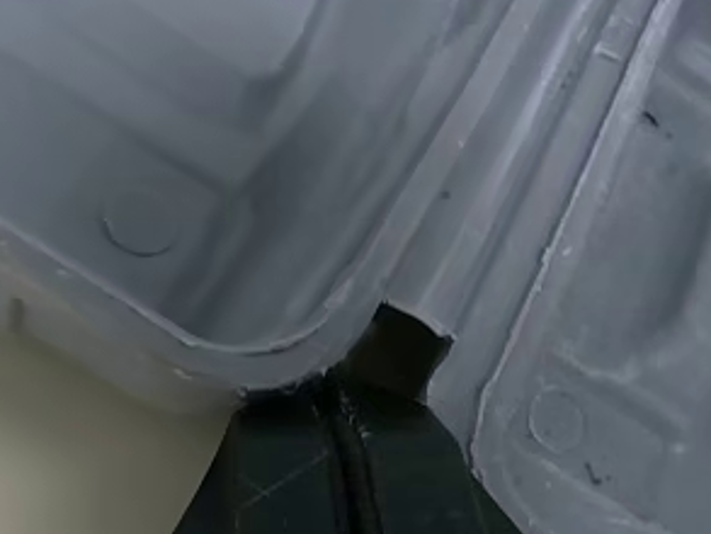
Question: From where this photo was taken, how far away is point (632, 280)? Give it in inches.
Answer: 4.7

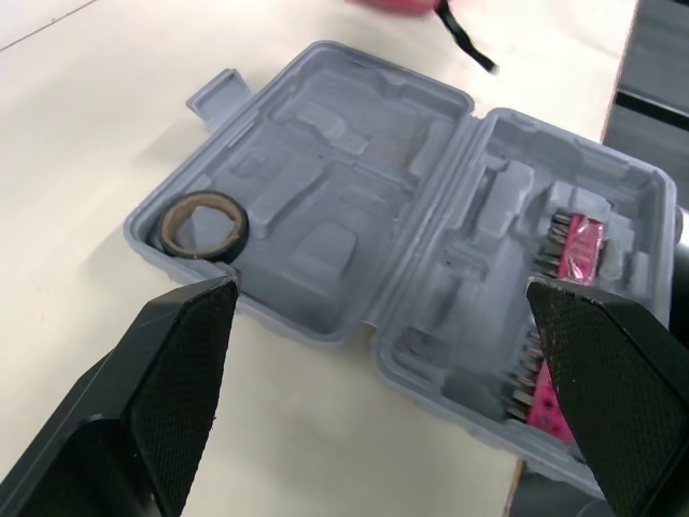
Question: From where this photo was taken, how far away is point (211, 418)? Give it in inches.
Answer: 3.2

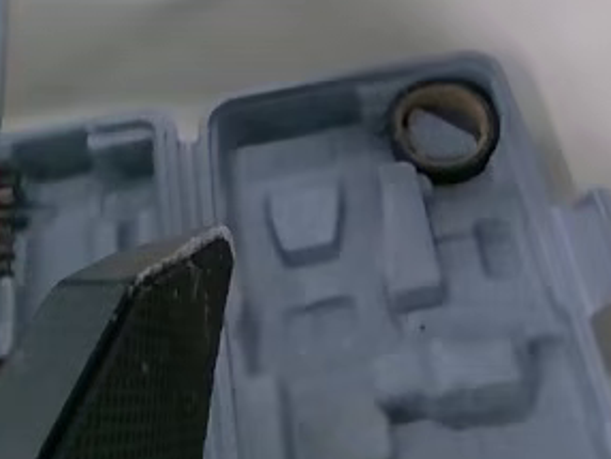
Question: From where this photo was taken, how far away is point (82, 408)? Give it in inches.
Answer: 2.7

